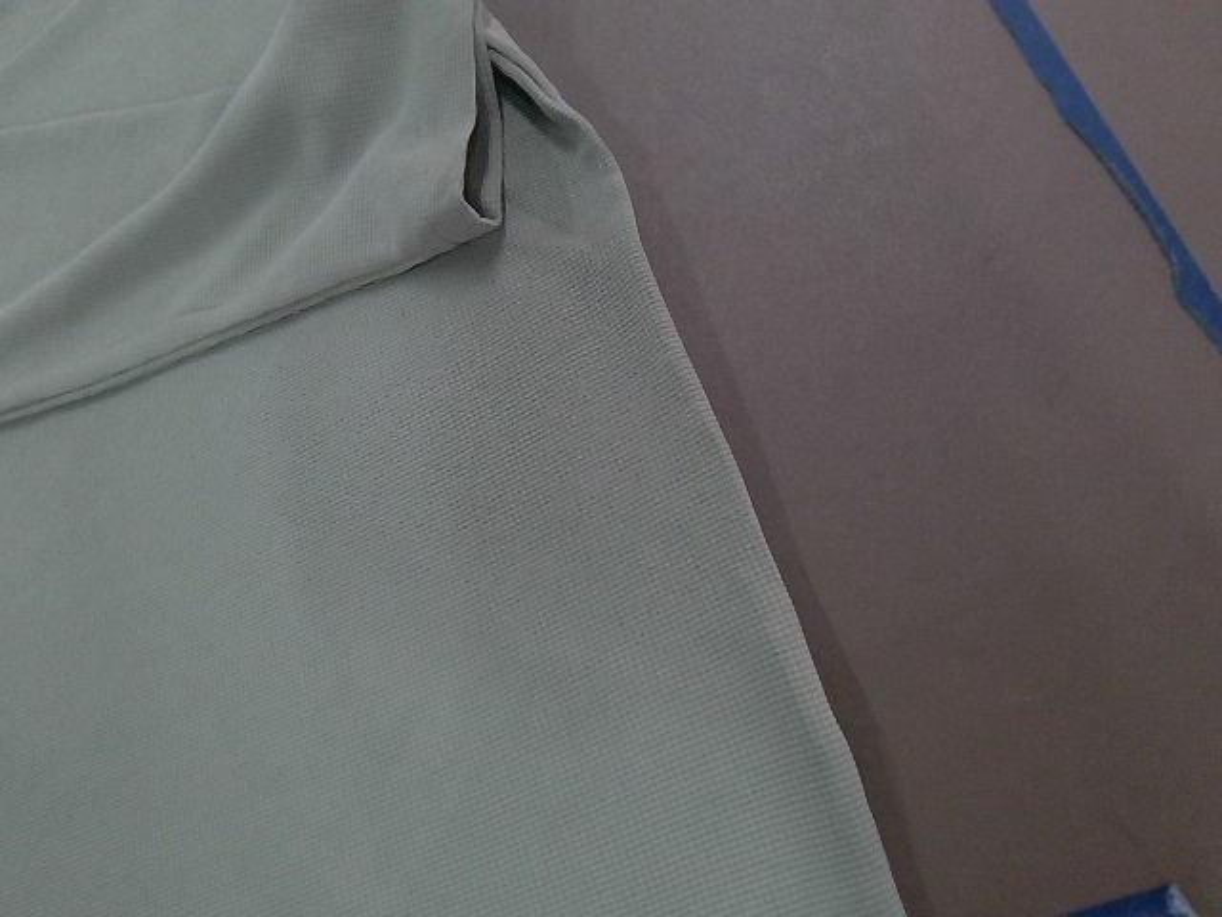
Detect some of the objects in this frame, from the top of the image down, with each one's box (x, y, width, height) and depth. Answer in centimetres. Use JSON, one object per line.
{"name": "blue tape strip", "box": [991, 0, 231, 350], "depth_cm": 26.9}
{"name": "gray-green fabric shirt", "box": [0, 0, 901, 917], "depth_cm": 30.3}

